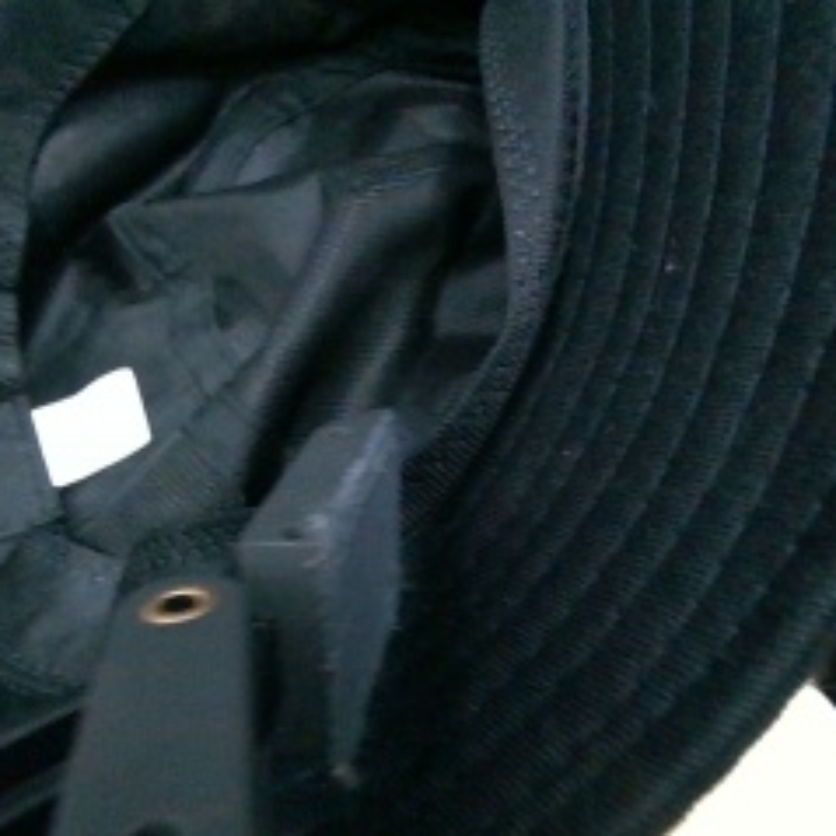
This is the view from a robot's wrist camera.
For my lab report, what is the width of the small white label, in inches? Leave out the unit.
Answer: 1.1
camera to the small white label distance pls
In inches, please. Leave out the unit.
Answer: 7.7
